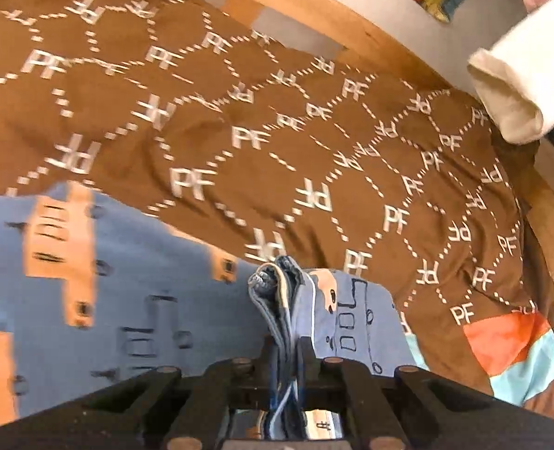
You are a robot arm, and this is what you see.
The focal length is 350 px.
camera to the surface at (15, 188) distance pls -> Roughly 179 millimetres
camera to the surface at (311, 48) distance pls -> Roughly 466 millimetres
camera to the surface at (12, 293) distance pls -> Roughly 146 millimetres
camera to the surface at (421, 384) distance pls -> Roughly 78 millimetres
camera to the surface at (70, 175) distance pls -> Roughly 213 millimetres
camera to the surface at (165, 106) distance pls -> Roughly 264 millimetres
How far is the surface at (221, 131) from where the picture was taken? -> Roughly 296 millimetres
